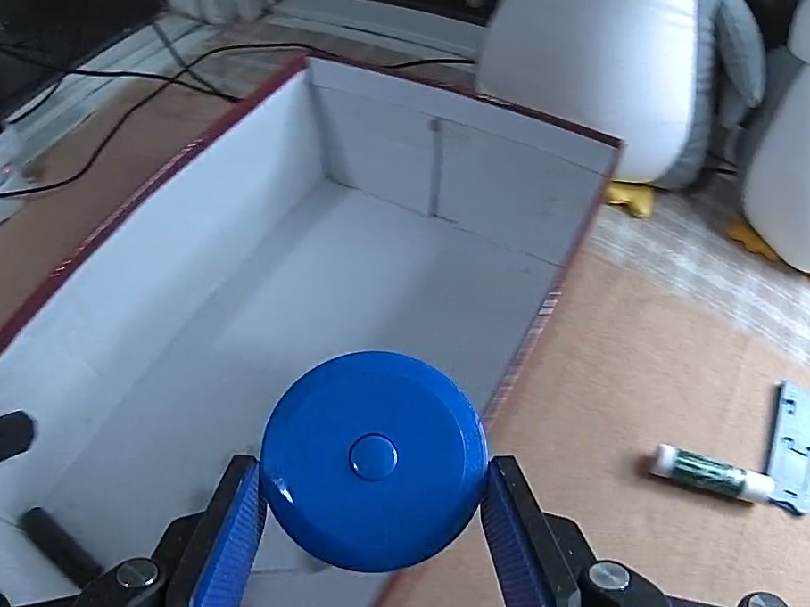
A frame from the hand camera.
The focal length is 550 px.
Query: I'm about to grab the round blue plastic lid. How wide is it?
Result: 4.7 centimetres
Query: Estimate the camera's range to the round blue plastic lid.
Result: 11.1 centimetres
